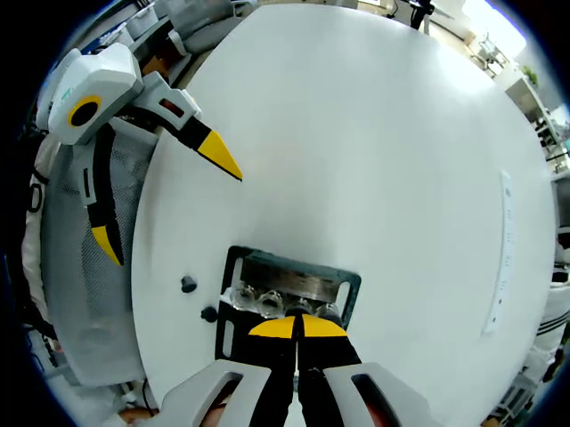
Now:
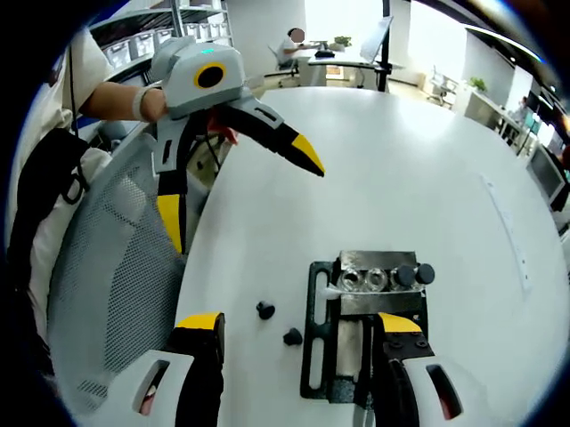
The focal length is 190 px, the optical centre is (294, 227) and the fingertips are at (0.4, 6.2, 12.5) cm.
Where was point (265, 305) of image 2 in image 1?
[187, 282]
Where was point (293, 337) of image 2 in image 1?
[206, 316]
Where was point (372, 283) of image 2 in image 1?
[266, 307]
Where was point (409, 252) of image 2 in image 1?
[333, 278]
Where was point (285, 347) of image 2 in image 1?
[202, 320]
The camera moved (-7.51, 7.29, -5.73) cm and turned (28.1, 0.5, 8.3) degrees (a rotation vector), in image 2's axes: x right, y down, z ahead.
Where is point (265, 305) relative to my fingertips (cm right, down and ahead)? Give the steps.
Match in image 1: (187, 282)
Lens distortion: too large to triangulate
Depth ≈ 18.0 cm
Right of the camera ≈ -3.0 cm
Down from the camera ≈ 8.0 cm
Offset = (right, down, depth) - fingertips = (-3.0, 8.0, 18.0) - (0.4, 6.2, 12.5) = (-3.4, 1.8, 5.5) cm
Between the fingers? no
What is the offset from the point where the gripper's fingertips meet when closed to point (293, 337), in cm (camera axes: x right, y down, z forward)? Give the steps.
Match in image 1: (206, 316)
Lens distortion: too large to triangulate
Depth ≈ 16.2 cm
Right of the camera ≈ -0.1 cm
Down from the camera ≈ 10.8 cm
Offset = (right, down, depth) - fingertips = (-0.1, 10.8, 16.2) - (0.4, 6.2, 12.5) = (-0.5, 4.6, 3.7) cm
Between the fingers? no
